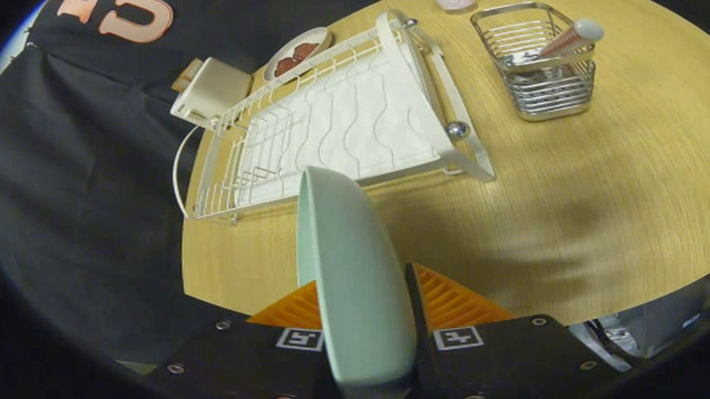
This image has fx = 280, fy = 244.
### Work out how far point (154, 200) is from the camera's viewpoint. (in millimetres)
Maybe 902 millimetres.

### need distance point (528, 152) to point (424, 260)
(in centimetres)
About 16.2 centimetres.

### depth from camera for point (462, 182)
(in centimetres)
The depth is 27.4 centimetres.

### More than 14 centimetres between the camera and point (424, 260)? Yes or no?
yes

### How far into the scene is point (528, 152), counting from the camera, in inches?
It's about 9.3 inches away.

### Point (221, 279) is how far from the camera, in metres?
Its depth is about 0.477 metres.

